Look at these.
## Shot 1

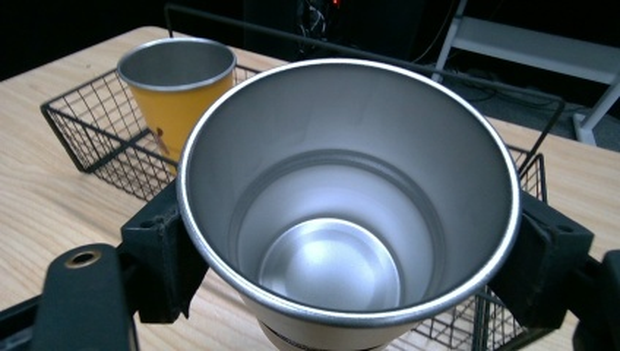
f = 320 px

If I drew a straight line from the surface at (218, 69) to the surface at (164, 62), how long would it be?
45 mm.

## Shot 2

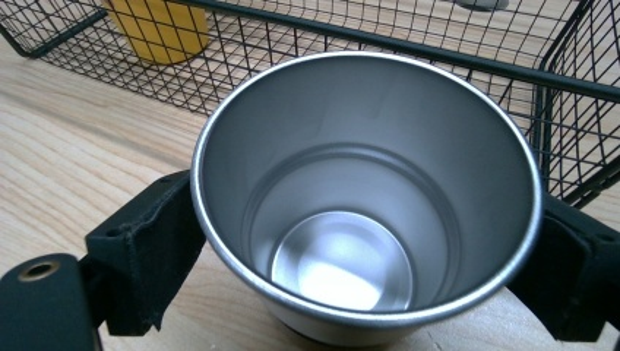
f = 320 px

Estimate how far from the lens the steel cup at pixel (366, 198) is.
132 mm.

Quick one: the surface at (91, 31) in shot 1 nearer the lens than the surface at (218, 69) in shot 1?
No.

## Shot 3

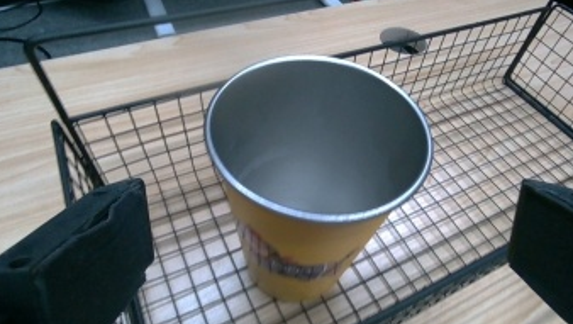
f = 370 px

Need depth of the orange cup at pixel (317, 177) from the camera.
210 mm.

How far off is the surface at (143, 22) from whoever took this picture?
166 mm.

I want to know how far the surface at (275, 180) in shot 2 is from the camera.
116 mm.

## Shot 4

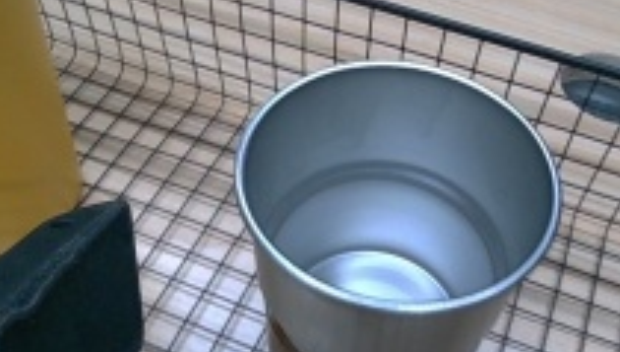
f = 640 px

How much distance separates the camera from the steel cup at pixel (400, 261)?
224 mm.

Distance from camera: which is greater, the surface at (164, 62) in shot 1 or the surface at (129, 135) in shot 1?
The surface at (129, 135) in shot 1.

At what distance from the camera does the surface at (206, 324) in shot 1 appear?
213 mm.

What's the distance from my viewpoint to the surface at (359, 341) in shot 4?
149 mm.

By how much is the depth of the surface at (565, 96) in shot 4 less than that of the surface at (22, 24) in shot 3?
1127 mm.

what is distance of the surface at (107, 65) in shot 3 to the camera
329 mm.

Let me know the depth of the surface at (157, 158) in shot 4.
273 mm.

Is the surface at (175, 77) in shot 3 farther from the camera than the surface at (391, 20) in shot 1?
No.

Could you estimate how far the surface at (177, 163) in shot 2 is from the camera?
182 mm.

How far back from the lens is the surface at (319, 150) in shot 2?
120 mm.

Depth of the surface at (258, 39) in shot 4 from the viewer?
323 mm.

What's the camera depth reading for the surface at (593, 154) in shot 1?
367 mm.

